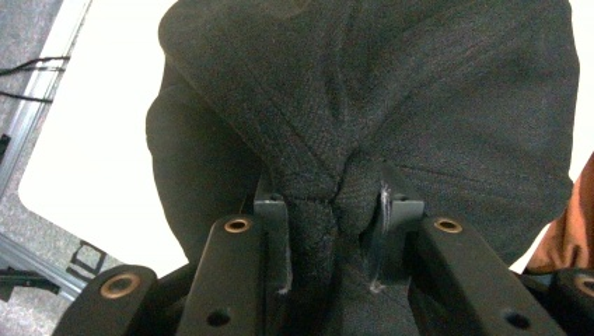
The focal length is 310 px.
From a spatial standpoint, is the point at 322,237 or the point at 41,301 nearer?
the point at 322,237

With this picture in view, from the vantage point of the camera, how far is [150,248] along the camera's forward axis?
382mm

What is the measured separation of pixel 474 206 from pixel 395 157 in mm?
56

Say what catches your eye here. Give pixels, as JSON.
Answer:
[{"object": "dark fabric", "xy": [364, 105]}]

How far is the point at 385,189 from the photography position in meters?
0.083

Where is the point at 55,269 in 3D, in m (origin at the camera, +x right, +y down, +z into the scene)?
(-0.849, 0.355, 1.058)

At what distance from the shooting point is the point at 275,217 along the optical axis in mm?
80

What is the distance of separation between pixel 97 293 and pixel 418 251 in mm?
70

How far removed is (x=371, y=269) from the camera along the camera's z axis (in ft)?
0.283

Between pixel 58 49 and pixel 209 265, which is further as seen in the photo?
pixel 58 49

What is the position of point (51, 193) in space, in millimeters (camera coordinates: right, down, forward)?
(-326, 34, 400)

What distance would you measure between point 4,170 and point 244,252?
1.433m

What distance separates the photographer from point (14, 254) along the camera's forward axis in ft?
3.515

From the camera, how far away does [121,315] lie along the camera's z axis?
2.00 inches

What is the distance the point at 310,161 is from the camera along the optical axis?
8.7 cm

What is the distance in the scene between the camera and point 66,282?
105.5cm

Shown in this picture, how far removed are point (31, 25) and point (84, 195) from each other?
3.432 feet

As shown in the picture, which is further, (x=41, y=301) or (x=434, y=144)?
(x=41, y=301)
